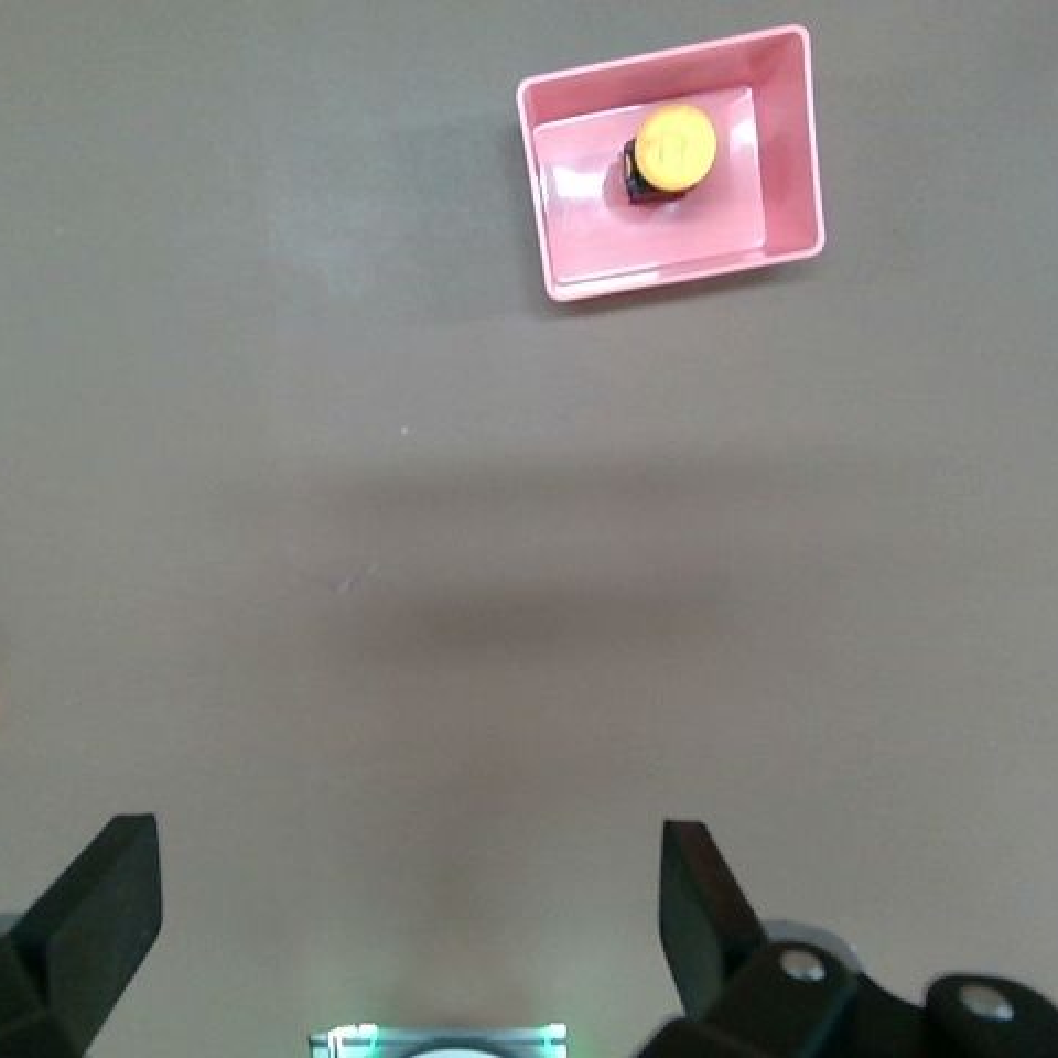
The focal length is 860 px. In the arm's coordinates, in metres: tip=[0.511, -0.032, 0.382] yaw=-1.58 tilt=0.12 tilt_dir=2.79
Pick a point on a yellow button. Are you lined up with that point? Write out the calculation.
Yellow button: at (671, 146)
Where the gripper would land: (475, 489)
Error right in the picture ≈ 0.100 m
Error up in the picture ≈ 0.184 m
Picture right, in the arm's axes = (cos(yaw), sin(yaw)) = (cos(-1.58), sin(-1.58)) = (-0.009, -1.000)
Picture up, in the arm's axes = (-sin(yaw), cos(yaw)) = (1.000, -0.009)
Move = error right × picture right + error up × picture up = 0.100 × (-0.009, -1.000) + 0.184 × (1.000, -0.009) = (0.183, -0.102) m
New position = tip + move = (0.511, -0.032) + (0.183, -0.102) = (0.694, -0.134) m
Length of the move = √(0.183² + (-0.102)²) = 0.210 m
Lined up (within 0.02 m)? 0.210 ≥ 0.02, so no
